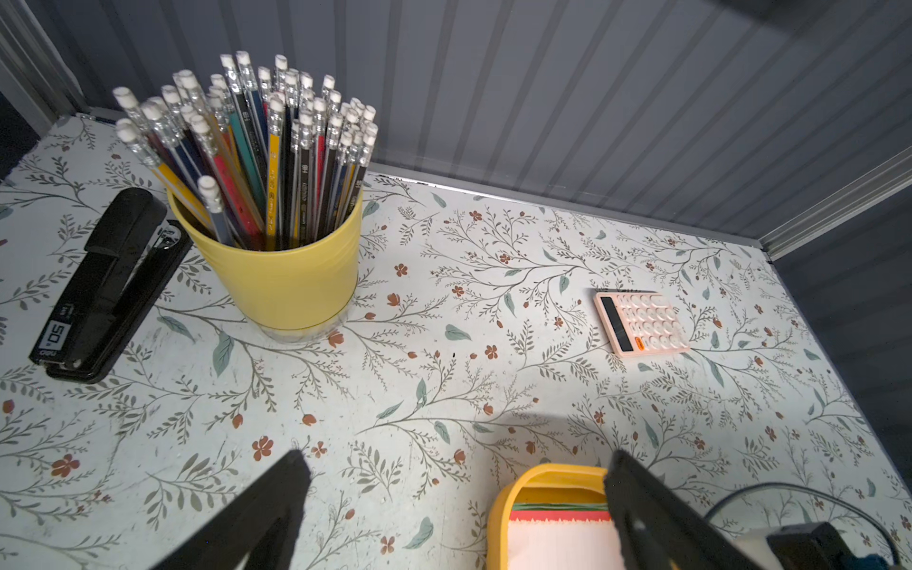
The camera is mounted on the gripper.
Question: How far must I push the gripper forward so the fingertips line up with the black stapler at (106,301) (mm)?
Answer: 162 millimeters

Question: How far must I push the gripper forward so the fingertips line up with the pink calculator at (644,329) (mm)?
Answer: 294 millimeters

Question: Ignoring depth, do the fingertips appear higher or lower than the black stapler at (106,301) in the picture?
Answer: lower

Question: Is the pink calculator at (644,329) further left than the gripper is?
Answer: no

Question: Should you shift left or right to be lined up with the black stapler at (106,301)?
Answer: left

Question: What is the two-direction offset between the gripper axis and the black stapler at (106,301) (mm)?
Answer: left: 281 millimeters and down: 39 millimeters

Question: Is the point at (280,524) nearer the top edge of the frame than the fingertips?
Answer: no

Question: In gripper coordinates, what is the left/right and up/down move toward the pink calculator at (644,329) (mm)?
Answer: right: 253 millimeters and down: 155 millimeters

